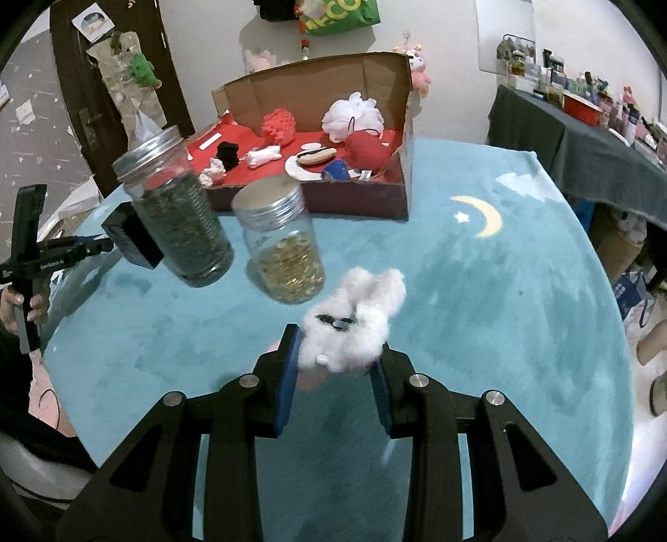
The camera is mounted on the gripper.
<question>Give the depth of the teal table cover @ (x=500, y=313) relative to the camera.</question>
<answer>About 5.6 inches</answer>
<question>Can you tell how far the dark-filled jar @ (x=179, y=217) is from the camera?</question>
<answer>About 6.3 inches</answer>
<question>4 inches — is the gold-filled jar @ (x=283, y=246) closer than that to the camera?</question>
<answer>No</answer>
